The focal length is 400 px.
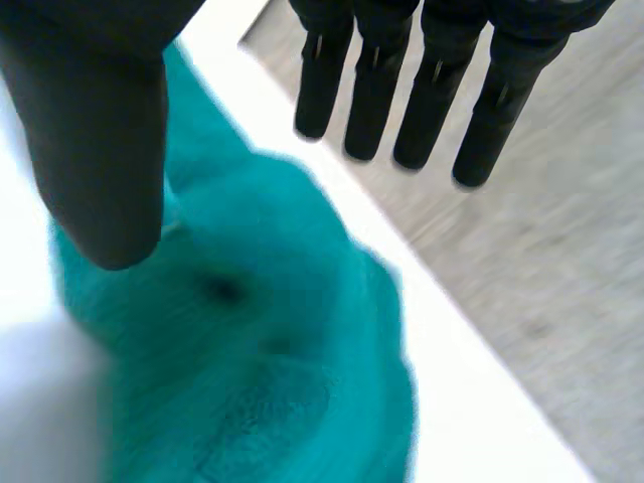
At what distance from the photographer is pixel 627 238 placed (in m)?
0.488

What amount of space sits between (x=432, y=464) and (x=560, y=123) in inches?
18.85

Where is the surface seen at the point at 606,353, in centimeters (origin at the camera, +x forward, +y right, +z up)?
(49.4, 36.3, -14.6)

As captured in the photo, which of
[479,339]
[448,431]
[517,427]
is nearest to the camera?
[448,431]

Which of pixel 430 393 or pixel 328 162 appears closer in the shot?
pixel 430 393

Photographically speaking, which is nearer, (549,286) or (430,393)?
(430,393)

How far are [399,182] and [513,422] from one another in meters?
0.375

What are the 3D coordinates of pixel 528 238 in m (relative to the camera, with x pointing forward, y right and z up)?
(0.547, 0.291, -0.001)

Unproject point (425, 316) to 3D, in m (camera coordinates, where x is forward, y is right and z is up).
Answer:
(0.460, 0.124, -0.091)

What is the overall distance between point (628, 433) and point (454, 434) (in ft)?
1.068

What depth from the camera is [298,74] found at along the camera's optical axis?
773 mm

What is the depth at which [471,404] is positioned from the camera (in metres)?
0.379

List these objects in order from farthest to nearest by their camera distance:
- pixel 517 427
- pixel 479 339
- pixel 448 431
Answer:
pixel 479 339 > pixel 517 427 > pixel 448 431

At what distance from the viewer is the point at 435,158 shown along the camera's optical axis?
0.622 meters

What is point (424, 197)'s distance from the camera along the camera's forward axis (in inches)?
24.71

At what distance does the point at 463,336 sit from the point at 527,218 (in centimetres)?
18.9

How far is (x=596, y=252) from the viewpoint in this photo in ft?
1.655

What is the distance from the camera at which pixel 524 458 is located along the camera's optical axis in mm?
379

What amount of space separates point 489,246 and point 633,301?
17.9cm

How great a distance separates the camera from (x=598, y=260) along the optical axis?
0.503 metres

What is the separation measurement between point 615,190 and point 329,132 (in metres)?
0.443

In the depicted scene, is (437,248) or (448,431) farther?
(437,248)

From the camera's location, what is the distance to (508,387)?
1.648 ft
